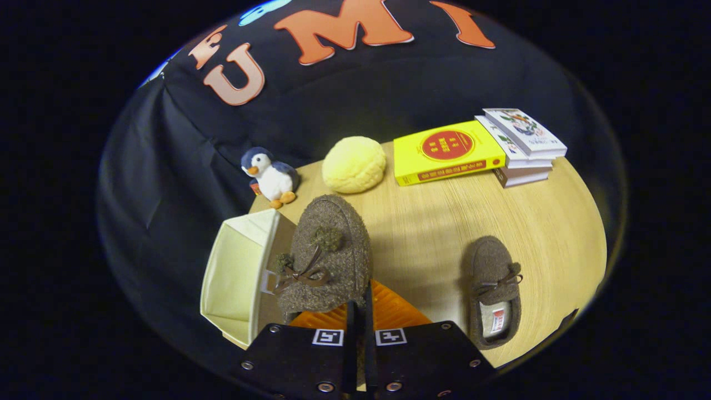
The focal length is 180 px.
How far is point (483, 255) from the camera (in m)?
0.216
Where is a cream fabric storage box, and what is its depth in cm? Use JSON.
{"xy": [236, 278], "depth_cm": 31.3}
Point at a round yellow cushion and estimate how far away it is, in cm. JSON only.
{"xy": [354, 164], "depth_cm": 38.8}
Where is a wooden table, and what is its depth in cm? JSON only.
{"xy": [433, 222], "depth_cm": 34.0}
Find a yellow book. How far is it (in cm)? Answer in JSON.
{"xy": [444, 153], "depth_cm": 36.9}
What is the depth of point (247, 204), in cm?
85.5
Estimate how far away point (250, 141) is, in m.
0.700
